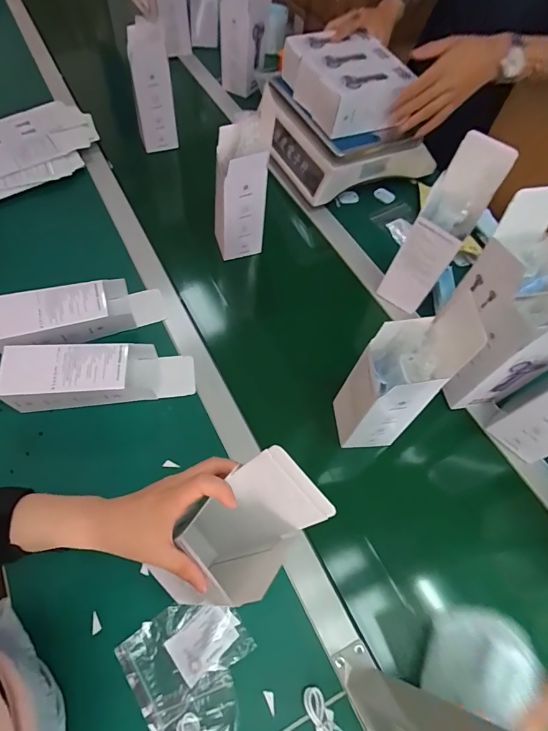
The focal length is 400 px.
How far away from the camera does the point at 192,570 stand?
1.051ft

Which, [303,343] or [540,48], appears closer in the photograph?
[540,48]

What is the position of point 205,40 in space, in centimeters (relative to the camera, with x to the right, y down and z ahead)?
(-20.2, -93.7, 117.1)

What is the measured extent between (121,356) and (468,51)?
0.69 meters

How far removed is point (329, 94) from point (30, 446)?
2.324 feet

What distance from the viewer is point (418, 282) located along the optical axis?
2.080 ft

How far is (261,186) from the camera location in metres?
0.61

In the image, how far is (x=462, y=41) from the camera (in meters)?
0.64

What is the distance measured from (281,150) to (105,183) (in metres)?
0.37

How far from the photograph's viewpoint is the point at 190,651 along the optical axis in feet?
1.38

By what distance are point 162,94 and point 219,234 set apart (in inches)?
12.91

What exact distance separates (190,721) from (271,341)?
2.859 ft

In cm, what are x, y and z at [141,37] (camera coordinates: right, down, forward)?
(-23.9, -58.5, 71.4)

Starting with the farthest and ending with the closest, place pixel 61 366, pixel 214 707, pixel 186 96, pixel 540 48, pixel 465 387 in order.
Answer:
pixel 186 96 → pixel 540 48 → pixel 465 387 → pixel 61 366 → pixel 214 707

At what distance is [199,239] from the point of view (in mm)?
1110

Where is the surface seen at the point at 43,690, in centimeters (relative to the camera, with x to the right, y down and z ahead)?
(-21.8, 30.6, 35.2)

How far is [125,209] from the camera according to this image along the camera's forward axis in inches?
31.69

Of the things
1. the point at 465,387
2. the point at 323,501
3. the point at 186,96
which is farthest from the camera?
the point at 186,96

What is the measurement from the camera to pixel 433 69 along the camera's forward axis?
0.65m

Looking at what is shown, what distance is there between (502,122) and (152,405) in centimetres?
80.5

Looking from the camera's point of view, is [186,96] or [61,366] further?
[186,96]

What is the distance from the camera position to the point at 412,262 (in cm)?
61.8

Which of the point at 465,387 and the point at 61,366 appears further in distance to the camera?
the point at 465,387
